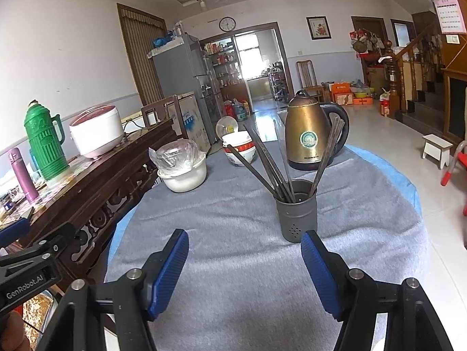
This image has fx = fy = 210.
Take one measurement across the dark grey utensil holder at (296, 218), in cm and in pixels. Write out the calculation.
Physical size ≈ 12.3 cm
Edge pixels: (295, 179), (298, 242)
Size in pixels = √((298 - 295)² + (242 - 179)²) = 63 px
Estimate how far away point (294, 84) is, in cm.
428.0
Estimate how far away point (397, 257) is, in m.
0.267
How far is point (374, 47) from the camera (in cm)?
352.3
